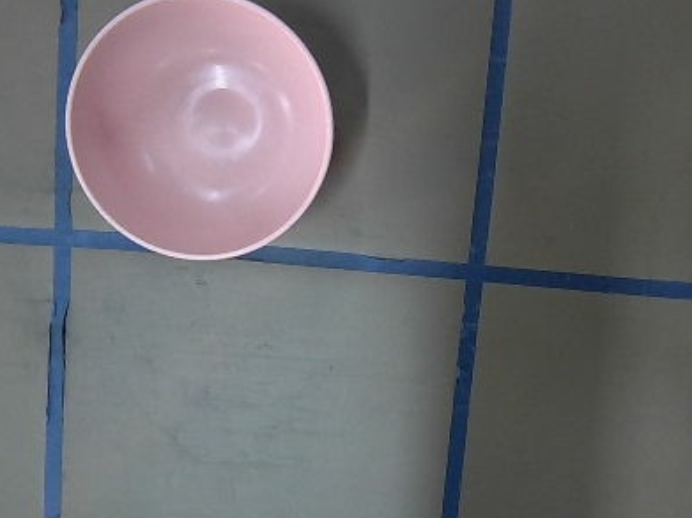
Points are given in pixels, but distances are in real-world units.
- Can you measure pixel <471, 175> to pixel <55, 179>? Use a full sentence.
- distance from pixel <471, 175> to pixel <55, 179> is roughly 23.7 cm
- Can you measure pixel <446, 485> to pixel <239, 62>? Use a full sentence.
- distance from pixel <446, 485> to pixel <239, 62> is roughly 27.0 cm
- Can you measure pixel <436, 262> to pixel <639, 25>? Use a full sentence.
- distance from pixel <436, 262> to pixel <639, 25> is roughly 17.3 cm
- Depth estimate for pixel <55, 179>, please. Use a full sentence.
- Along the camera's viewing axis, pixel <55, 179> is 47.7 cm out.
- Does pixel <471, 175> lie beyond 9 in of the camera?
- Yes
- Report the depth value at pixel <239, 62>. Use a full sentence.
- From where the picture was taken, pixel <239, 62> is about 44.5 cm away.
